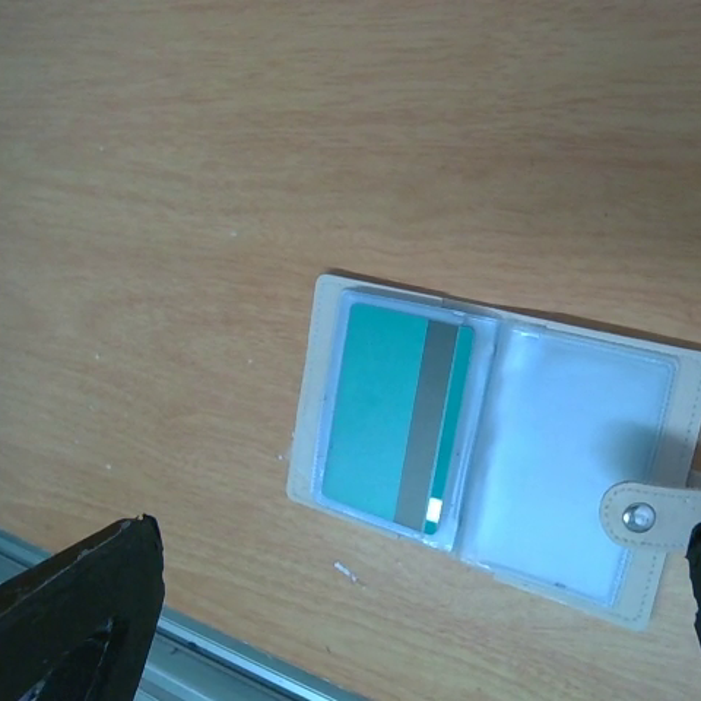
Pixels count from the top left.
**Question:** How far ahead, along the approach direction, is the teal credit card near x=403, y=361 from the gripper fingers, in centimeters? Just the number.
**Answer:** 13.3

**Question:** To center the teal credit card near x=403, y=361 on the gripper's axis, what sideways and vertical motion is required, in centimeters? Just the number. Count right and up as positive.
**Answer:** [-0.9, -3.3]

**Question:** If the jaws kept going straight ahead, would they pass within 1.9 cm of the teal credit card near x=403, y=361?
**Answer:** no

